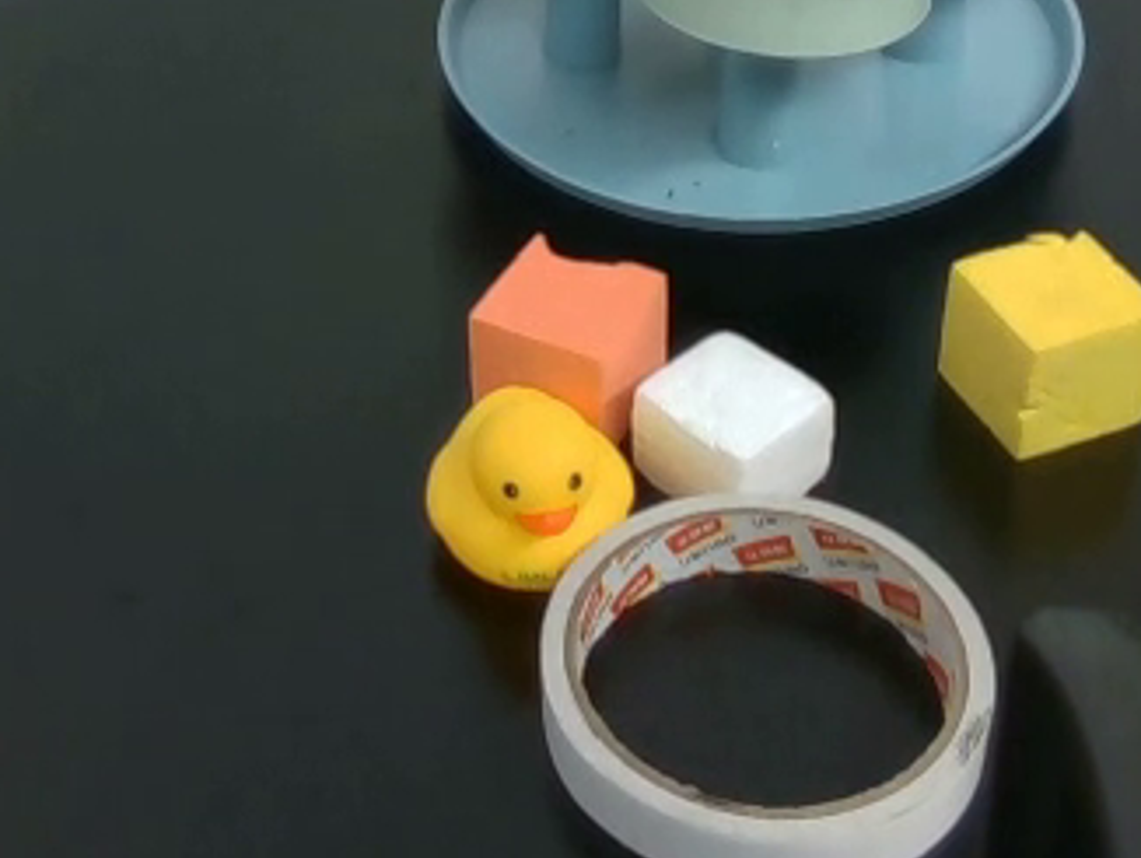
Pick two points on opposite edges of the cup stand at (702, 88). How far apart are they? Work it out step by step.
Real span ≈ 18.2 cm
Edge pixels: (448, 84), (1071, 96)
Span in the image = sqrt((1071 - 448)^2 + (96 - 84)^2) = 623 px
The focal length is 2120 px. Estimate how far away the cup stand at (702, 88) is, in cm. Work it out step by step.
Distance from the camera = focal length * real span / span in the image = 2120 * 18.2 / 623 = 61.9 cm
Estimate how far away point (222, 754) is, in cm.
45.5
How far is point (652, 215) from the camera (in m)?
0.596
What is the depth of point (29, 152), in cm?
64.4
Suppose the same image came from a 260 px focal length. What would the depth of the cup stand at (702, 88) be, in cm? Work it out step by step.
Distance from the camera = focal length * real span / span in the image = 260 * 18.2 / 623 = 7.6 cm
